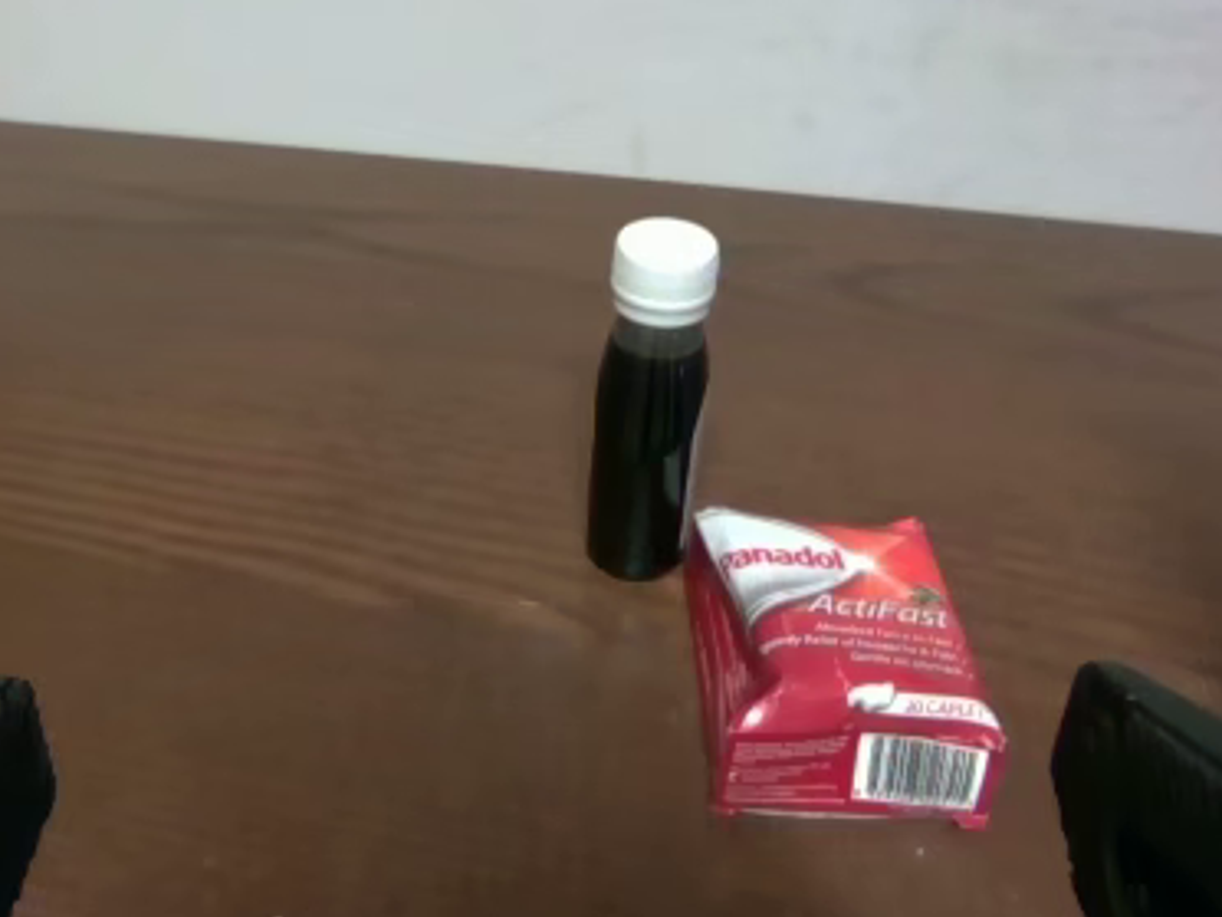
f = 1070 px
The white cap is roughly three centimetres across.
